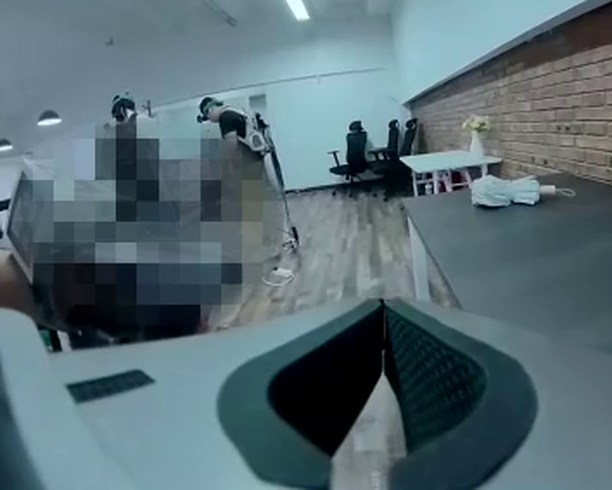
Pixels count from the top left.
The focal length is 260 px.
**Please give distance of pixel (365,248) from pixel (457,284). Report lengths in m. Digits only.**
1.99

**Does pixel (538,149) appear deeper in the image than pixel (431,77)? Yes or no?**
No.

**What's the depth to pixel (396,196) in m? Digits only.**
3.68

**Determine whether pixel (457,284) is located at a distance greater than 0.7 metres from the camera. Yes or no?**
No.

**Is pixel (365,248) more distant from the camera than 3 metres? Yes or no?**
No.

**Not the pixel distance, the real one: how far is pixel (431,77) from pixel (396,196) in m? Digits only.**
1.93

